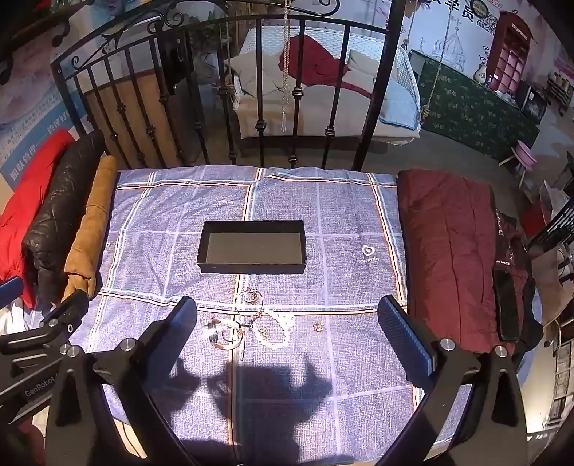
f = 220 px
Operator: Which object, the charm at column 250, row 298 or the checked cloth at column 177, row 216, has more distance to the camera?
Robot: the checked cloth
Operator: Which object, the black iron footboard at column 297, row 95 or the maroon garment at column 447, row 252, has more distance to the camera?
Robot: the black iron footboard
Operator: Which object, the empty black rectangular box at column 252, row 247 or the wristwatch at column 225, row 336, has more distance to the camera?
Robot: the empty black rectangular box
Operator: Which object, the spot at column 293, row 378 or the spot at column 124, row 215, has more distance to the camera?
Robot: the spot at column 124, row 215
Operator: Which object, the spot at column 116, row 181 or the spot at column 457, row 329, has more distance to the camera?
Robot: the spot at column 116, row 181
Operator: Which object, the small gold brooch at column 317, row 327 or the spot at column 172, row 129, has more distance to the camera?
Robot: the spot at column 172, row 129
Operator: Report the depth value at the spot at column 356, row 87.
Robot: 1.139 meters
Operator: Range to the spot at column 394, row 160?
Robot: 1.408 meters
